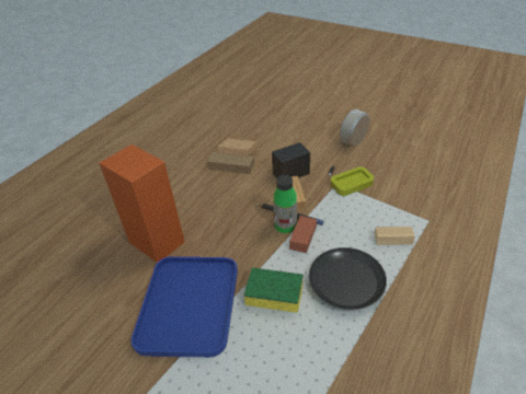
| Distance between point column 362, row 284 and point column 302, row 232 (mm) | 145 |
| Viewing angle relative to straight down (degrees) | 48 |
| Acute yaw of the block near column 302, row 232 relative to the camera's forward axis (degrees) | 23 |
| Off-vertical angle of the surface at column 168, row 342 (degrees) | 90 |
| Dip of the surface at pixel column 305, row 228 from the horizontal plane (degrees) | 1 |
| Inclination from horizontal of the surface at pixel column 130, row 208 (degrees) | 90 |
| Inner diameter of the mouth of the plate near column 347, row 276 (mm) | 130 |
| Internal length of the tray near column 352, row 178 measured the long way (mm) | 72 |
